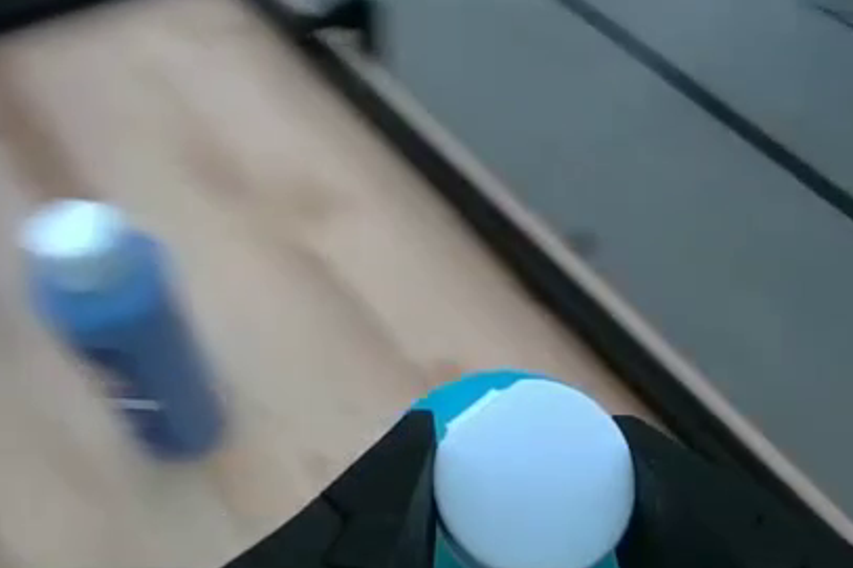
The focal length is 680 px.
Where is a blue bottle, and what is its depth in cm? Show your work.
Pixel: (105, 302)
Opposite edges: (87, 359), (171, 293)
Apparent size = sqrt((171 - 87)^2 + (359 - 293)^2) = 107 px
Real size: about 4.2 cm
Depth = focal length * real size / apparent size = 680 * 4.2 / 107 = 26.7 cm
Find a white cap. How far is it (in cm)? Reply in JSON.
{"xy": [533, 466], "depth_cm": 8.5}
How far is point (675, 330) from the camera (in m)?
1.501
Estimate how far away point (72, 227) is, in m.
0.239
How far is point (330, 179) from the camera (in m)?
0.483
